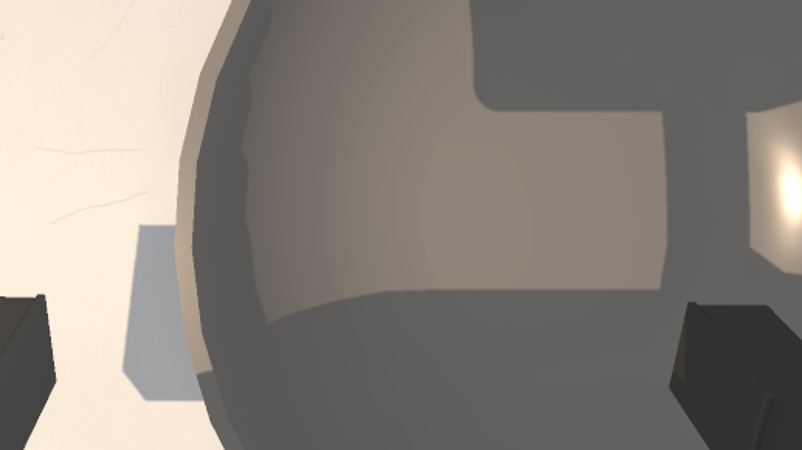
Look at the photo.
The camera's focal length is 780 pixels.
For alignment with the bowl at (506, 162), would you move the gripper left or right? right
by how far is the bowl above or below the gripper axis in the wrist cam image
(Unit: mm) up: 8 mm
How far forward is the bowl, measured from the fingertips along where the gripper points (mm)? 63 mm
